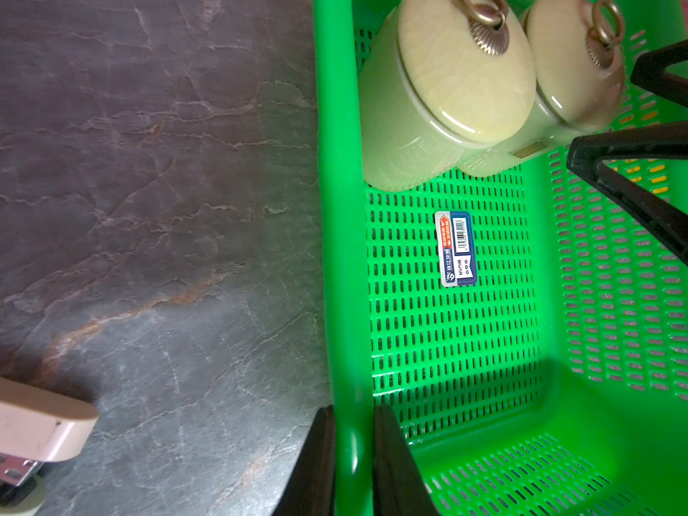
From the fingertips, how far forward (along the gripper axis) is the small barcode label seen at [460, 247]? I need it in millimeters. Around 144 millimeters
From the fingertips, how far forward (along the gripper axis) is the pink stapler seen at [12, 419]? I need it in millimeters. Around 13 millimeters
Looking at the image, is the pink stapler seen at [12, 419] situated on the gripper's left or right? Left
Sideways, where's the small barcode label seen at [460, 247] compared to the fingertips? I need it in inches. Right: 3 inches
